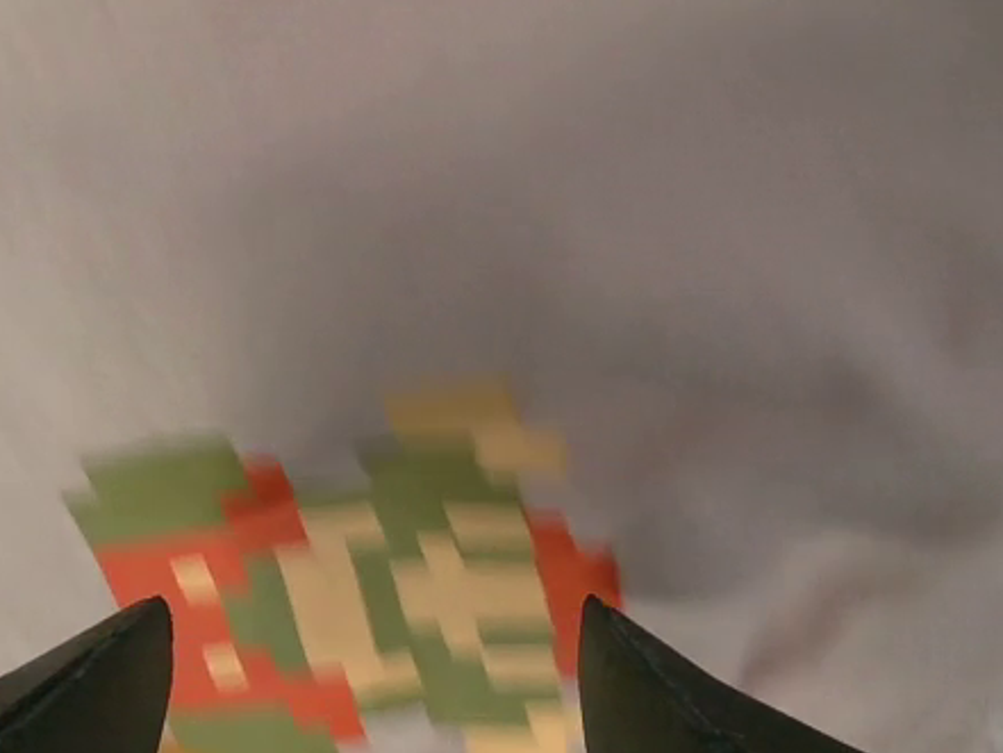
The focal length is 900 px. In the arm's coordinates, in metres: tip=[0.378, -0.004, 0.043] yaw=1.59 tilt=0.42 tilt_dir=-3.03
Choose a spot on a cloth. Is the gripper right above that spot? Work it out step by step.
Cloth: at (765, 226)
Spot straight below the gripper: (383, 539)
Gap right in the image ≈ 0.064 m
Gap up in the image ≈ 0.060 m
Image right, in the arm's axes = (cos(yaw), sin(yaw)) = (cos(1.59), sin(1.59)) = (-0.019, 1.000)
Image up, in the arm's axes = (-sin(yaw), cos(yaw)) = (-1.000, -0.019)
Move = gap right × image right + gap up × image up = 0.064 × (-0.019, 1.000) + 0.060 × (-1.000, -0.019) = (-0.061, 0.063) m
New position = tip + move = (0.378, -0.004) + (-0.061, 0.063) = (0.317, 0.059) m
Distance to move = √((-0.061)² + 0.063²) = 0.088 m
Lined up (within 0.02 m)? 0.088 ≥ 0.02, so no
